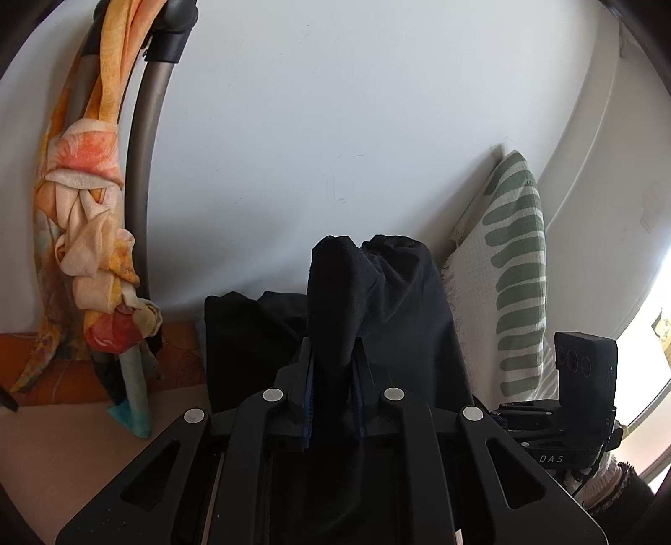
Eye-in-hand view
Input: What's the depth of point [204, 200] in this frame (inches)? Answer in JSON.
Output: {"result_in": 7.6}
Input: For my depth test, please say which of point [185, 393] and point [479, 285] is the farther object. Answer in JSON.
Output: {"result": "point [479, 285]"}
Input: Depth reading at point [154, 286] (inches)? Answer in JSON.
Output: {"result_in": 8.4}
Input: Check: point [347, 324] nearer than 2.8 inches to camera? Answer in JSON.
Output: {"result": false}
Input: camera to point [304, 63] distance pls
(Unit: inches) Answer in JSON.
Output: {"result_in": 5.8}
